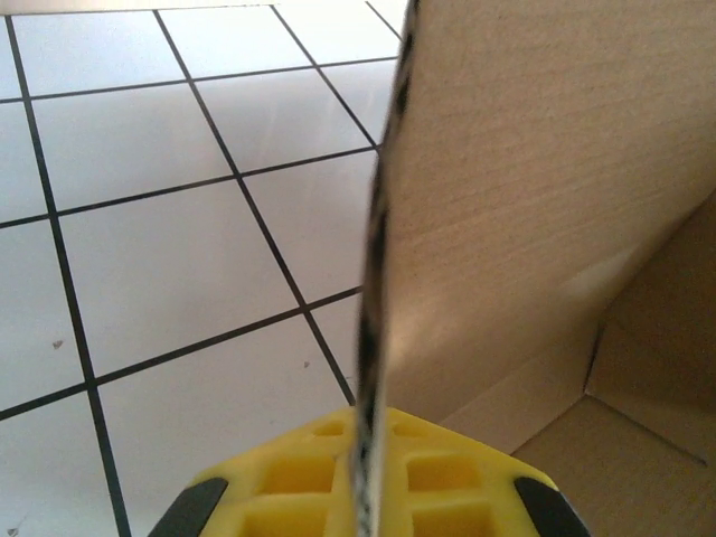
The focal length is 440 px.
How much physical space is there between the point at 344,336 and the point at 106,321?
0.365 ft

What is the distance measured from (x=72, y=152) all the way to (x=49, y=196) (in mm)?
35

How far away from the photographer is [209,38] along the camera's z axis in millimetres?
348

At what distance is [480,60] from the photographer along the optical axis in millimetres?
65

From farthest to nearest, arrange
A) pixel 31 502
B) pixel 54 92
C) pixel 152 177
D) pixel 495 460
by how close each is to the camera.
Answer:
pixel 54 92, pixel 152 177, pixel 31 502, pixel 495 460

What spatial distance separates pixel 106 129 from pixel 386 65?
226 millimetres

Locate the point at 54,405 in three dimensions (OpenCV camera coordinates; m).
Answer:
(-0.123, 0.055, 0.179)

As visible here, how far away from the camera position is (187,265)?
0.749 ft

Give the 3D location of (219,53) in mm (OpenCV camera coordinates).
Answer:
(-105, -168, 340)

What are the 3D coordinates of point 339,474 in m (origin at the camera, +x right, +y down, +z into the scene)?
(-0.002, 0.030, 0.065)

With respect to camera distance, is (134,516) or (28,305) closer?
(134,516)

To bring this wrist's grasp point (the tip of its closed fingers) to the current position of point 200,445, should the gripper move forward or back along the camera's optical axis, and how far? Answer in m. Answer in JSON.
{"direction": "forward", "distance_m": 0.088}

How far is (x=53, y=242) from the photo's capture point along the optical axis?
0.22 metres

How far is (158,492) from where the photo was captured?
169 mm

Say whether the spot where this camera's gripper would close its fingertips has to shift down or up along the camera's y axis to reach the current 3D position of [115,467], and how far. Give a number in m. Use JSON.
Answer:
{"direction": "down", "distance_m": 0.042}

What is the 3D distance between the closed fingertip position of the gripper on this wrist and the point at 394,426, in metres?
0.01

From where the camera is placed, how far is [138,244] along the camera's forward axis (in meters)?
0.23

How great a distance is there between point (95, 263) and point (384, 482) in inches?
8.18

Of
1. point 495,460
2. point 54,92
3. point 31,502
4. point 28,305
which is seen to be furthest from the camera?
point 54,92

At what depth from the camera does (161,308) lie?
0.697 feet

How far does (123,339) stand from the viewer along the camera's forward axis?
20.0 centimetres

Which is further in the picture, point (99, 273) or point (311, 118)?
point (311, 118)

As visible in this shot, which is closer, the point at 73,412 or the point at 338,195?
the point at 73,412

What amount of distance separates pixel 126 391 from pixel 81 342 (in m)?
0.03

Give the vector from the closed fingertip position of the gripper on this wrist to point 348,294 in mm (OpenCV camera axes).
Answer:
(-5, -21, 143)

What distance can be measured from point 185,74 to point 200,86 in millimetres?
18

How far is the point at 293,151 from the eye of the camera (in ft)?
0.96
